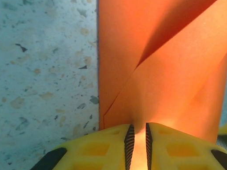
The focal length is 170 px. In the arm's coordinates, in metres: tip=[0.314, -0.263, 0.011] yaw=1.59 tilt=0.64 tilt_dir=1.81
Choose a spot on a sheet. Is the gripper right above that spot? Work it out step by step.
Sheet: pixel (179, 63)
Where the gripper would land: (137, 130)
Error right in the image: about 0.026 m
Error up in the image: about 0.035 m
Image right, in the arm's axes = (cos(yaw), sin(yaw)) = (cos(1.59), sin(1.59)) = (-0.019, 1.000)
Image up, in the arm's axes = (-sin(yaw), cos(yaw)) = (-1.000, -0.019)
Move = error right * image right + error up * image up = 0.026 * (-0.019, 1.000) + 0.035 * (-1.000, -0.019) = (-0.035, 0.025) m
New position = tip + move = (0.314, -0.263) + (-0.035, 0.025) = (0.279, -0.238) m
Distance to move = sqrt((-0.035)^2 + 0.025^2) = 0.043 m
Lined up (within 0.02 m)? 0.043 >= 0.02, so no
